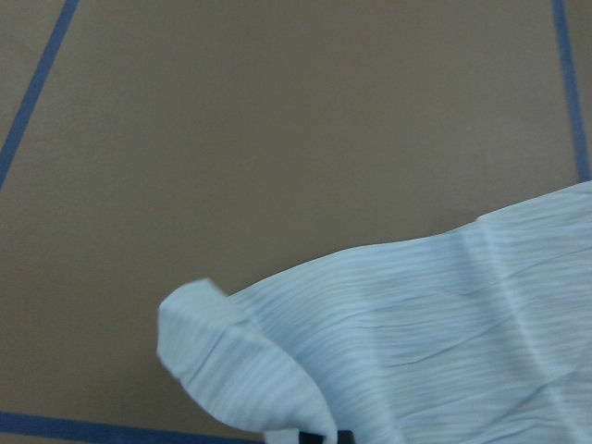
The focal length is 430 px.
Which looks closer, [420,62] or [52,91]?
[52,91]

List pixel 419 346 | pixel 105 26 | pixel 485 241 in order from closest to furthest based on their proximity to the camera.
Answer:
pixel 419 346 < pixel 485 241 < pixel 105 26

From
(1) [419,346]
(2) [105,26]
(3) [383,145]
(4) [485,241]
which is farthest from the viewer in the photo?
(2) [105,26]

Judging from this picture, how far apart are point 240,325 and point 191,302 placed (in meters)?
0.030

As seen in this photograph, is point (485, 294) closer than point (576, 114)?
Yes

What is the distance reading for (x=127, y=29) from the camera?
12.89 inches

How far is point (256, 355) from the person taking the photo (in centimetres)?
17.8

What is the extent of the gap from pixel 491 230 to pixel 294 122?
0.152 metres

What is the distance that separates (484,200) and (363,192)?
0.270ft

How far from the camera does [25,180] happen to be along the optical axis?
0.278 metres

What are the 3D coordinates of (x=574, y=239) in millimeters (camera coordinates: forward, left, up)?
(283, -184, -10)

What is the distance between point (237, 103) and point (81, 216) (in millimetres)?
129

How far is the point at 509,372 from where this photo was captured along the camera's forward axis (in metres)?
0.249

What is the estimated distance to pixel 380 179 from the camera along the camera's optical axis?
0.959 ft

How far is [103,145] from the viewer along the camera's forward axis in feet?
0.952

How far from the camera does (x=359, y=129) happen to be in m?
0.306

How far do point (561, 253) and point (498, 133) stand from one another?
95 mm

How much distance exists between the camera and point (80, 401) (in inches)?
9.16

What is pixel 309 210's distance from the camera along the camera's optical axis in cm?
28.1

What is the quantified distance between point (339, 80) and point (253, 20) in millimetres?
86

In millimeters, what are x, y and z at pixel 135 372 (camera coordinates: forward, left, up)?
(240, 90, -82)

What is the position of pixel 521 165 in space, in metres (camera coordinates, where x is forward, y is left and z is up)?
(0.303, -0.158, 0.042)
